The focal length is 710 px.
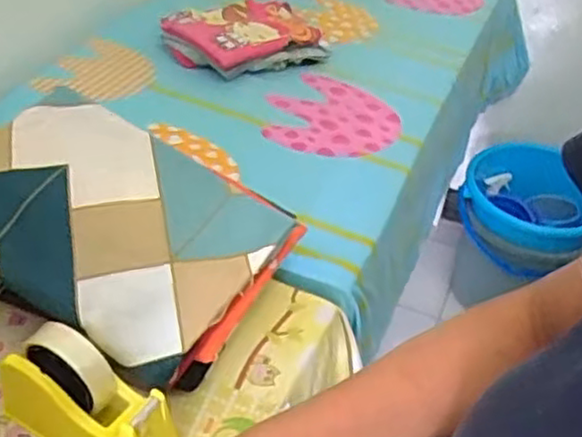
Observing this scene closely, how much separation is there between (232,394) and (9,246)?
10.09 inches

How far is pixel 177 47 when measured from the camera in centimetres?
119.0

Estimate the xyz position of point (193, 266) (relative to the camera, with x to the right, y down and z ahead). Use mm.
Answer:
(-90, 44, 651)

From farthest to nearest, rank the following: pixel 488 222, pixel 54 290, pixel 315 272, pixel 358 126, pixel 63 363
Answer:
pixel 488 222 > pixel 358 126 > pixel 315 272 > pixel 54 290 > pixel 63 363

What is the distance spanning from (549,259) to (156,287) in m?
1.33

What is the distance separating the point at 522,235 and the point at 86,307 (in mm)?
1305

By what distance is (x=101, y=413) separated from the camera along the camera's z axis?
60.3 centimetres

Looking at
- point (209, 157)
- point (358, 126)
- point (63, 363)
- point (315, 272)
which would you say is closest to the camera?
point (63, 363)

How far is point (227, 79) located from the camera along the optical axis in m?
1.18

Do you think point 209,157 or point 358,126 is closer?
point 209,157

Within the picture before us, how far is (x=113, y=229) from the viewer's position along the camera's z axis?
678 mm

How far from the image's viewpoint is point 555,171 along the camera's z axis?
6.129 ft

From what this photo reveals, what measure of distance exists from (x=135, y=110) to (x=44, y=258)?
0.46m

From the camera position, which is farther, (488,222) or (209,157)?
(488,222)

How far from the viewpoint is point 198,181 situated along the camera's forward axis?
28.67 inches

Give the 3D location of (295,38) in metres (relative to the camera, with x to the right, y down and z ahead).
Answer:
(0.007, -0.314, 1.245)

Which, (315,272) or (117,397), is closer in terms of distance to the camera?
(117,397)

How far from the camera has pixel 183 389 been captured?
0.66 metres

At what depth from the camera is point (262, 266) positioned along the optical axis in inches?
26.82

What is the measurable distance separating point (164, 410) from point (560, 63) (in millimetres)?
1790

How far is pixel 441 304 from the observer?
2117 mm

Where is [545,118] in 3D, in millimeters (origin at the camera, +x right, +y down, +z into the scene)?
(762, -298, 2132)
